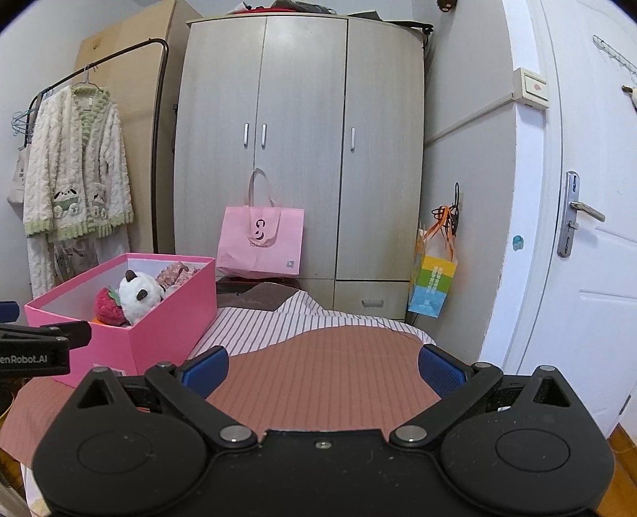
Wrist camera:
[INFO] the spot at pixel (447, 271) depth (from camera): 81.5 centimetres
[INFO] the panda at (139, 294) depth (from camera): 36.0 centimetres
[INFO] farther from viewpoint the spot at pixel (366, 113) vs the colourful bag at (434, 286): The spot at pixel (366, 113)
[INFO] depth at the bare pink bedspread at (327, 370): 40.3 centimetres
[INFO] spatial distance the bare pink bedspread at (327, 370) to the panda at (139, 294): 28.6 centimetres
